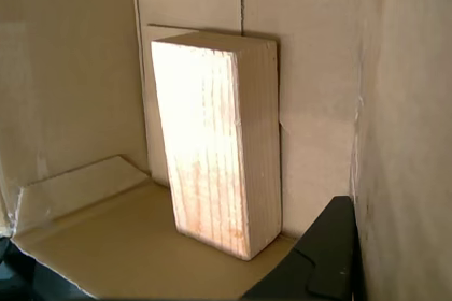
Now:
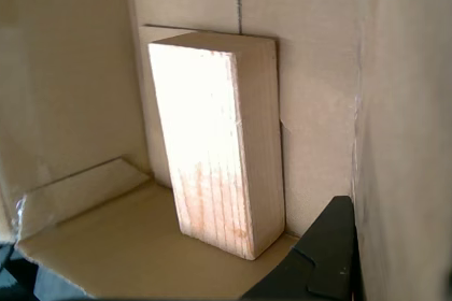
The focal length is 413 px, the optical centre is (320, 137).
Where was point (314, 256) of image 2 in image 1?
on the gripper
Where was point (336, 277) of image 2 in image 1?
on the gripper
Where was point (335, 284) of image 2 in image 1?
on the gripper
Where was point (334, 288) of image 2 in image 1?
on the gripper
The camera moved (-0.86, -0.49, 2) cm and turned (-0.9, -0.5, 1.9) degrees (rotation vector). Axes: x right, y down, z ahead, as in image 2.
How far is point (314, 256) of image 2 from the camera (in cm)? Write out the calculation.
Same point in image 1: it moves with the camera, so can't triangulate
Depth by eye ≈ 6.9 cm
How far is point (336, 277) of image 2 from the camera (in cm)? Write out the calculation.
Same point in image 1: it moves with the camera, so can't triangulate
Depth by eye ≈ 6.2 cm
